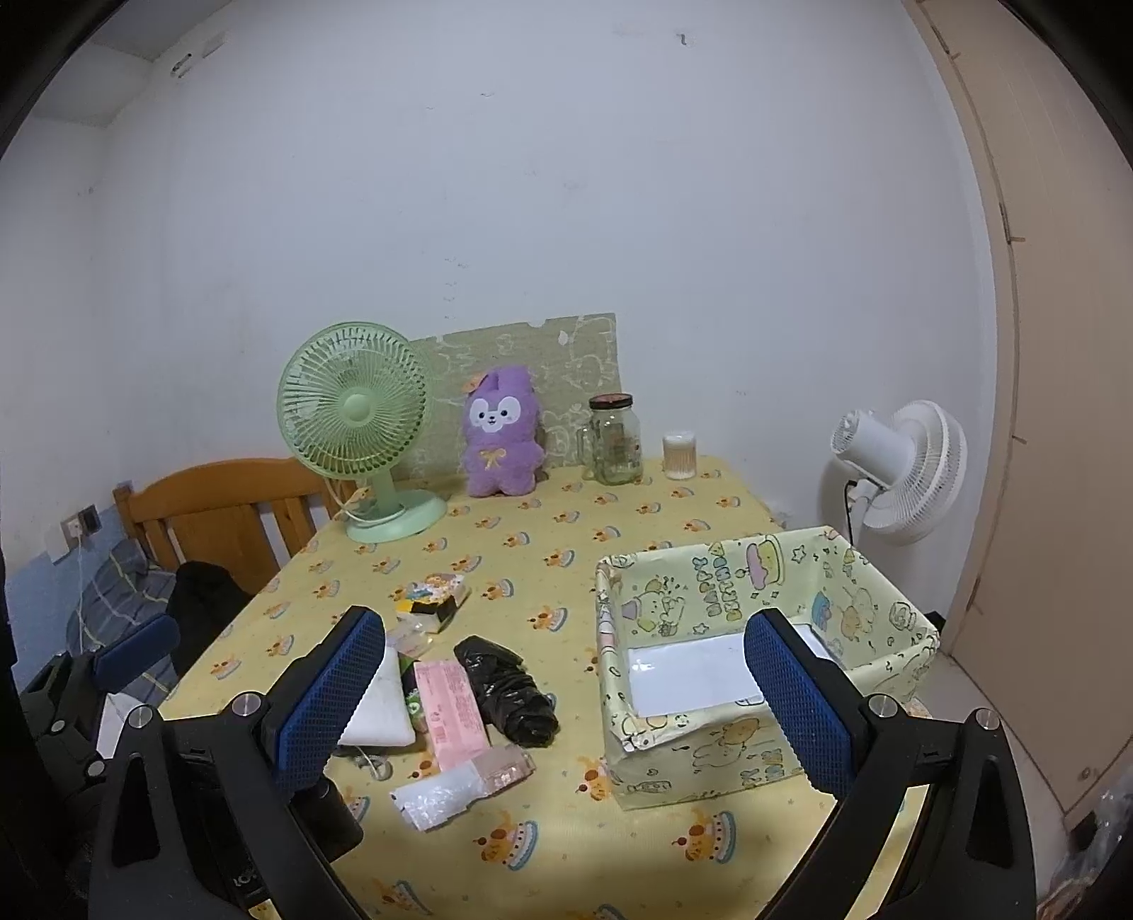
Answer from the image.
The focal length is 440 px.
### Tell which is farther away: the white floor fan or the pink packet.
white floor fan

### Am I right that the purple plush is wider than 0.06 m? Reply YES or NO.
YES

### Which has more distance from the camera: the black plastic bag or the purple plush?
purple plush

